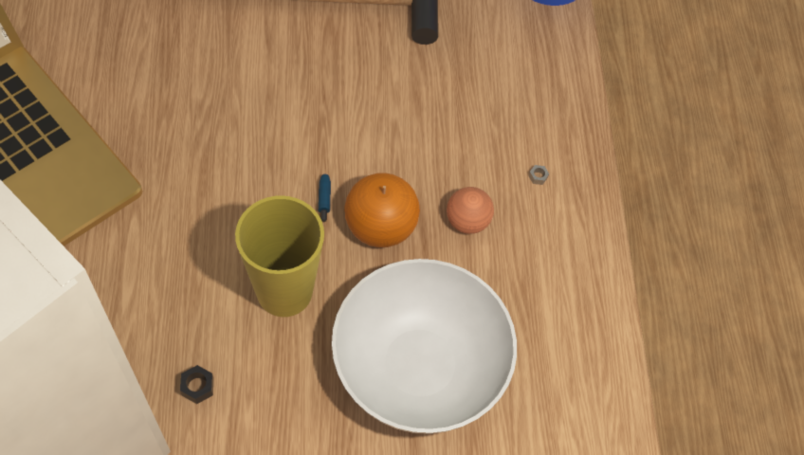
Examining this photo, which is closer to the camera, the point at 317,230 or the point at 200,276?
the point at 317,230

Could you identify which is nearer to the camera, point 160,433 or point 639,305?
point 160,433

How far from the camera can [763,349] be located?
1.65 metres

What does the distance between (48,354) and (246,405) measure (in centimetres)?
31.2

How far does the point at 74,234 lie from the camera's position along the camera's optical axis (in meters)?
0.92

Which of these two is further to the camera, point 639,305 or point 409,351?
point 639,305

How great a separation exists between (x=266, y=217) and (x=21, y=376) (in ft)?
1.04

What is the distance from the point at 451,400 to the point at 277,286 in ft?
0.58

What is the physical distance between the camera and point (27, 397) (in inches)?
22.94

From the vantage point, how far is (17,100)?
3.197 feet

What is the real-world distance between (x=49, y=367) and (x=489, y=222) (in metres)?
0.46

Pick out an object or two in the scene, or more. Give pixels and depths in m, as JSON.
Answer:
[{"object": "nut", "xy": [192, 375], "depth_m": 0.864}]

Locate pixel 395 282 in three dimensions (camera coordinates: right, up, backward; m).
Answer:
(-0.005, -0.047, -0.891)

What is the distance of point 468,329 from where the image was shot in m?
0.90

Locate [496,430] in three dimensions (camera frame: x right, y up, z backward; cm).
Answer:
(7.9, -17.0, -86.7)

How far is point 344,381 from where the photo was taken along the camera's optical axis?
826mm

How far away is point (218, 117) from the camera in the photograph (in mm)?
995

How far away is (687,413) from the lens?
5.221 feet
